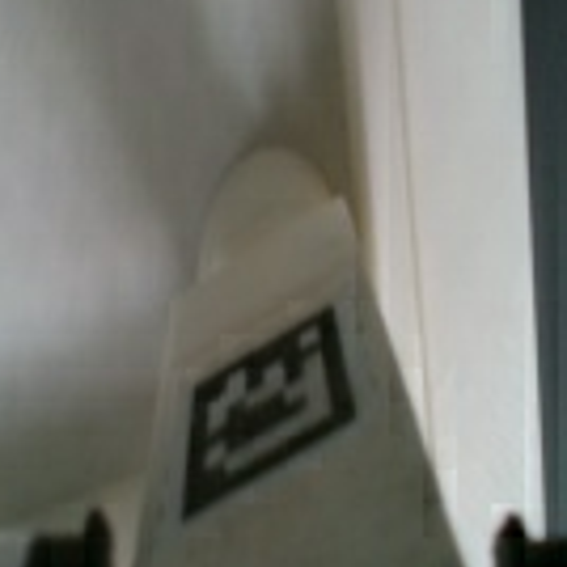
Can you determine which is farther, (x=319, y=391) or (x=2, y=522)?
(x=2, y=522)

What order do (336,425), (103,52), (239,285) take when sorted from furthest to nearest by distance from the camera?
(103,52)
(239,285)
(336,425)

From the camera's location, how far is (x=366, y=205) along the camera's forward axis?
126mm

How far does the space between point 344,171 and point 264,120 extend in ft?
0.062

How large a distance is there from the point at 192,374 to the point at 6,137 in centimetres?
6.7

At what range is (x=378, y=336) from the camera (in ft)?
0.286

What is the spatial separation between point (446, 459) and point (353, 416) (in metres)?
0.061

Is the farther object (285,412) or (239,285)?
(239,285)

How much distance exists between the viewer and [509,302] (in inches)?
5.08

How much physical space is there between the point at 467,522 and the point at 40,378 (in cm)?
9.4

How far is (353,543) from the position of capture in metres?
0.067

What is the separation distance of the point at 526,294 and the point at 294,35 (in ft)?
0.180

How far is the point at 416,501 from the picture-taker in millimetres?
68

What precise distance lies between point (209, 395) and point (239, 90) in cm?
5.9

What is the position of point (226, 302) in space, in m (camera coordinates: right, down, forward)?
(-0.009, 0.002, 0.104)

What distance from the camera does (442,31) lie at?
0.385ft

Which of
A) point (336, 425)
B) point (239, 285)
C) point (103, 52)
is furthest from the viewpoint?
point (103, 52)

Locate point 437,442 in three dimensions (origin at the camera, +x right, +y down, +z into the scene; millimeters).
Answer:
(30, 17, 133)

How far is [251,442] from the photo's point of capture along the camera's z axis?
0.270 ft

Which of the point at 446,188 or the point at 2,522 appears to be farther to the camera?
the point at 2,522

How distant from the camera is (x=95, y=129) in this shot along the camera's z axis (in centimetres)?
14.0

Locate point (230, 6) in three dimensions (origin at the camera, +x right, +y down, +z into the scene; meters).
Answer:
(-0.011, -0.033, 0.138)

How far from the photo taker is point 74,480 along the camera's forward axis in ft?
0.514
